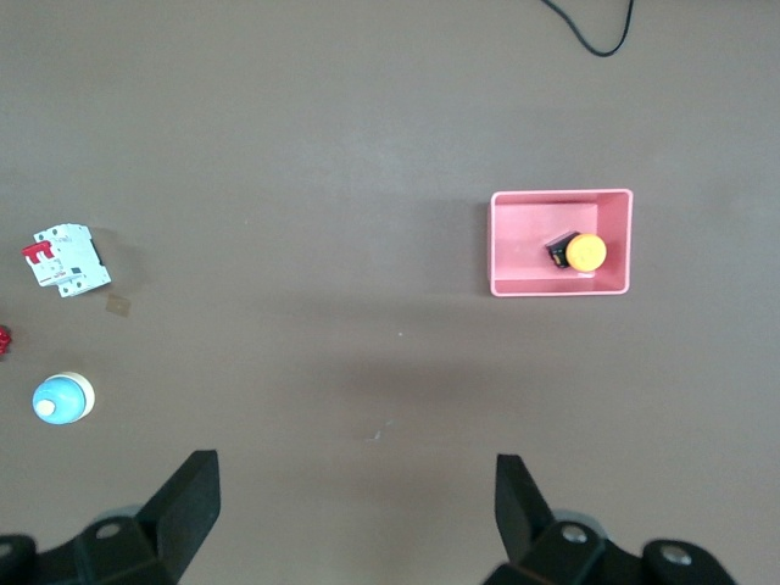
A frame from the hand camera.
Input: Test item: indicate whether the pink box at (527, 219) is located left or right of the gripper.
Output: Right.
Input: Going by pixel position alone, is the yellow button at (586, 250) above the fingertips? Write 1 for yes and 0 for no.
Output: 1.
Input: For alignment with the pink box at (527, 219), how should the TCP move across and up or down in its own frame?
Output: 172 millimetres right and 101 millimetres up.
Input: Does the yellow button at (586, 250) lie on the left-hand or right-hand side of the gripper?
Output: Right.
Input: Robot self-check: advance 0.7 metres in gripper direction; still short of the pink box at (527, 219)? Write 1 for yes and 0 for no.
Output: 0
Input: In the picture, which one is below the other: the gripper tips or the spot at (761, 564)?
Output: The spot at (761, 564).
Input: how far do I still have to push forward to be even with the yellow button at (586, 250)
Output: Around 321 millimetres.
